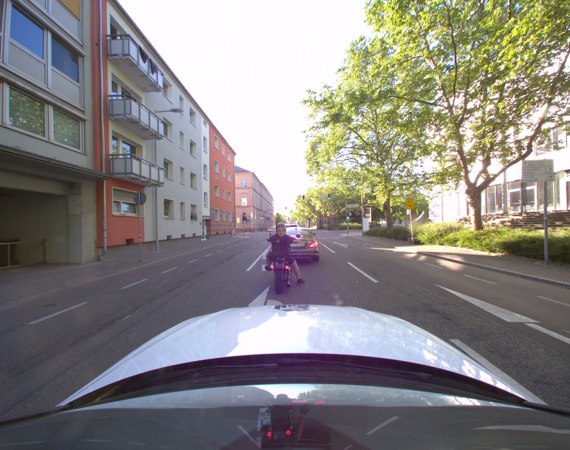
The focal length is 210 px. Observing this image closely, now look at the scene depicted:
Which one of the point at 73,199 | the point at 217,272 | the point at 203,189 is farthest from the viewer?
the point at 203,189

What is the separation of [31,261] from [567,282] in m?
17.7

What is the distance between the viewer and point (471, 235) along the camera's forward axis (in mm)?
10555

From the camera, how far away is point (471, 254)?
31.6 feet

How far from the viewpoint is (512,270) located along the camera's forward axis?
671 centimetres

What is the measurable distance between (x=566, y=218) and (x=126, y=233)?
25267mm

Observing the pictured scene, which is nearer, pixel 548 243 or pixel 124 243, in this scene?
pixel 548 243

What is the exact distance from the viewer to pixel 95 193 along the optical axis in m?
9.42

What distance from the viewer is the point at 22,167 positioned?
274 inches

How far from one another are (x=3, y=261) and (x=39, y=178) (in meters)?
3.85

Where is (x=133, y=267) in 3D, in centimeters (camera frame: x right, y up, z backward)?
(-633, -175, -870)

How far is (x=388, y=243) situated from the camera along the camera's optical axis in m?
15.9

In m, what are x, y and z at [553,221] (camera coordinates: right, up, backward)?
(16.18, 0.13, -13.05)

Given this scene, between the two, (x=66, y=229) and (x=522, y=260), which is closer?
(x=522, y=260)

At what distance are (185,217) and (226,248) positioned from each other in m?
4.78

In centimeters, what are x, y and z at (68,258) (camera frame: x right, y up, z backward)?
(-934, -144, -905)

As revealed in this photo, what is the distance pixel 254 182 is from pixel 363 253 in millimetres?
43451

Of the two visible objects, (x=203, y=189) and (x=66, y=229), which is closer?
(x=66, y=229)

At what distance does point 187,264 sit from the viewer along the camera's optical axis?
9.10 m

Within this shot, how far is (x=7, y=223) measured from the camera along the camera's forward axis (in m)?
9.09

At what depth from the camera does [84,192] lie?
8.95m

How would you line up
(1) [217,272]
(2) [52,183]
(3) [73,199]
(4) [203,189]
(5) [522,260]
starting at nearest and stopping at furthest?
(1) [217,272] < (5) [522,260] < (2) [52,183] < (3) [73,199] < (4) [203,189]

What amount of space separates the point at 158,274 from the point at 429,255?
11710 millimetres
